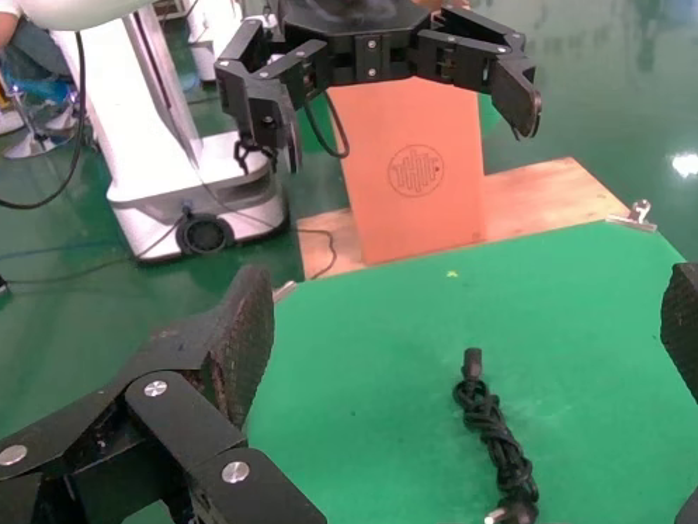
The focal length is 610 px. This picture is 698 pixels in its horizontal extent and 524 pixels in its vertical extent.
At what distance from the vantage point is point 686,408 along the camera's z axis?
22.07 inches

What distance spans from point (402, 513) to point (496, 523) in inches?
3.23

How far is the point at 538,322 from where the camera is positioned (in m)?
0.689

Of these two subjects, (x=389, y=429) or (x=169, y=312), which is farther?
(x=169, y=312)

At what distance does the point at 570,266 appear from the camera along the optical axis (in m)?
0.766

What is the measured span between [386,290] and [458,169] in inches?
29.69

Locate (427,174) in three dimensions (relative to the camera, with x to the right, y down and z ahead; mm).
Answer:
(193, -210, 1465)

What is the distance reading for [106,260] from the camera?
7.088 feet

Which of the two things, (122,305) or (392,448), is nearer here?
(392,448)

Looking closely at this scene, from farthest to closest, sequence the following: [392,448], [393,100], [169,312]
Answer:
[169,312], [393,100], [392,448]

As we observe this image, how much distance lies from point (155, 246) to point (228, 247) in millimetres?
229

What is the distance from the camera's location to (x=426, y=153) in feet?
4.692

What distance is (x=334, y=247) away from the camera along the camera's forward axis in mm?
1895

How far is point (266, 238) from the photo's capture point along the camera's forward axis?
212.3 cm

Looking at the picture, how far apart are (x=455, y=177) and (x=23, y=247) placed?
5.348 ft

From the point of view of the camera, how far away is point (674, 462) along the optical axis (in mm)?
515

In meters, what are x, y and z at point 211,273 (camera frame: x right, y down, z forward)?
(-0.430, 0.035, 2.034)

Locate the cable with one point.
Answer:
(493,437)
